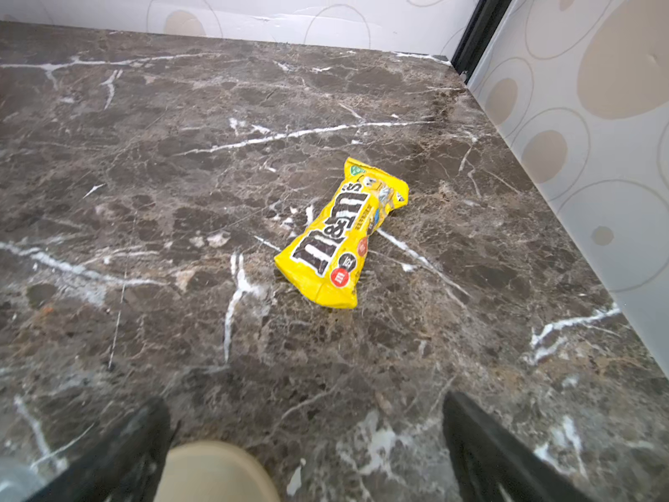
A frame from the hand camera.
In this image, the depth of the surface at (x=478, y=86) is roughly 47.0 cm.
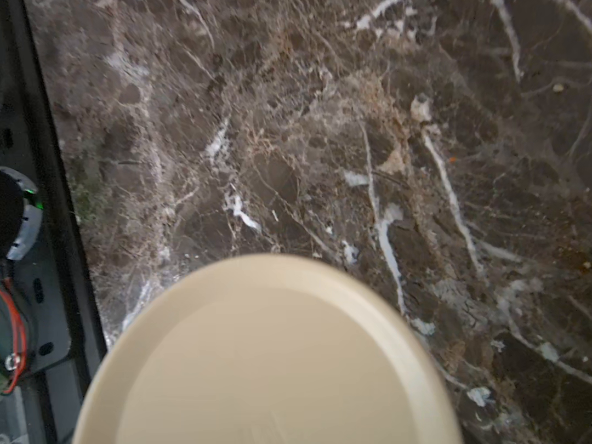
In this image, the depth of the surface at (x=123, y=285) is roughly 22.8 cm.
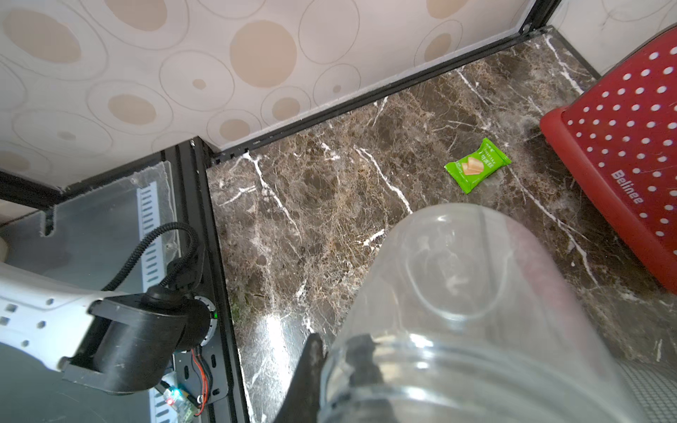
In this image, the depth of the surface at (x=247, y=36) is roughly 34.6 cm.
